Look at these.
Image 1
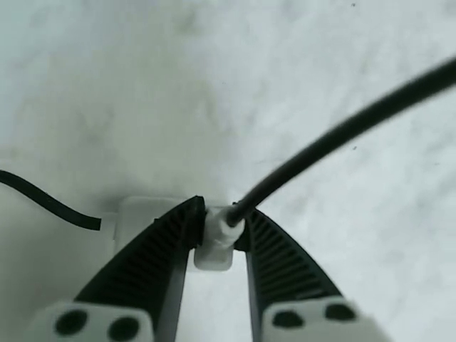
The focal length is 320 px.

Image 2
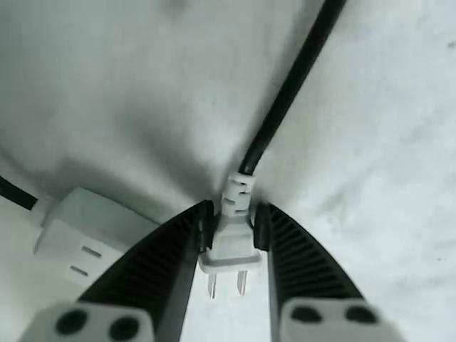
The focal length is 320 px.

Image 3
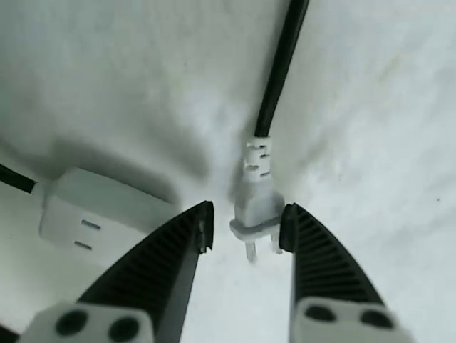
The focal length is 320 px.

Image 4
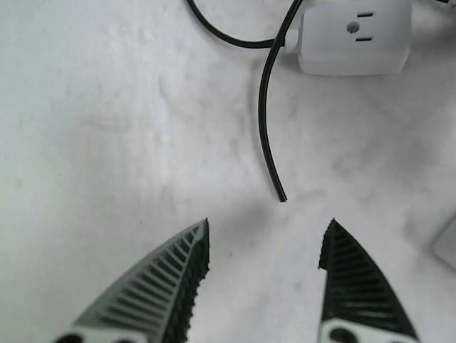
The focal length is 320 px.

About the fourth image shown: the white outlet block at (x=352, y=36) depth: 13.1 cm
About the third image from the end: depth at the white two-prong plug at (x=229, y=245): 12.7 cm
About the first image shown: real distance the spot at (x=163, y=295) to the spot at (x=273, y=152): 8.3 cm
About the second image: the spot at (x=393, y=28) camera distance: 9.7 cm
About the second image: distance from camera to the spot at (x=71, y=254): 12.6 cm
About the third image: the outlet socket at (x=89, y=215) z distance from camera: 12.7 cm
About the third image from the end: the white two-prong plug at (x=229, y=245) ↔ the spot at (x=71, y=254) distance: 6.1 cm
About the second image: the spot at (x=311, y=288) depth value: 8.7 cm
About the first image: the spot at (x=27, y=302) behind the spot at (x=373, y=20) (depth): 2.9 cm
